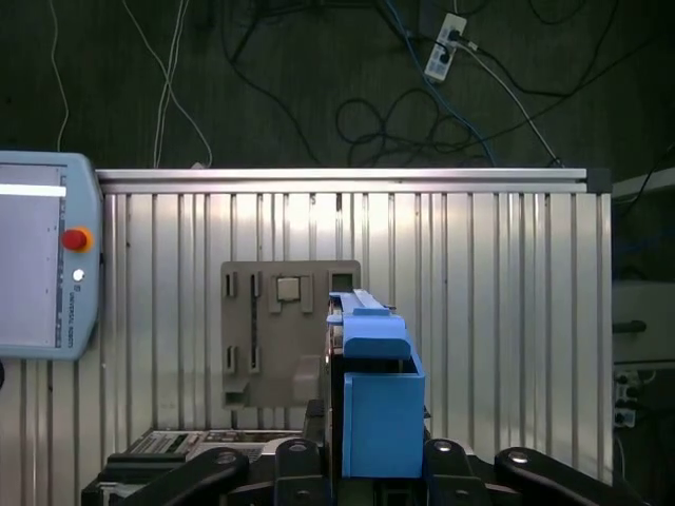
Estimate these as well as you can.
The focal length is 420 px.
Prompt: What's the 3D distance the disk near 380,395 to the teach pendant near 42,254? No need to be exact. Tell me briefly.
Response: Looks like 65 centimeters.

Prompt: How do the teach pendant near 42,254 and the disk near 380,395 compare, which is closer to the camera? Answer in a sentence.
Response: The disk is closest.

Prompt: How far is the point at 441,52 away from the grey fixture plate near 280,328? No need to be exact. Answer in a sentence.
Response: I'd say 126 centimeters.

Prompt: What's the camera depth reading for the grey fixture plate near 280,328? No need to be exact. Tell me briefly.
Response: 62 centimeters from the camera.

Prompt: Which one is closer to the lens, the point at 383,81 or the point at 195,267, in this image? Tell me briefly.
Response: Looks like the point at 195,267.

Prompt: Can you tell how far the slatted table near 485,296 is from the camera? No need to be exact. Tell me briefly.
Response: Estimated at 64 centimeters.

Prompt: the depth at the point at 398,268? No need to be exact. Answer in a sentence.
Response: It's 64 centimeters away.

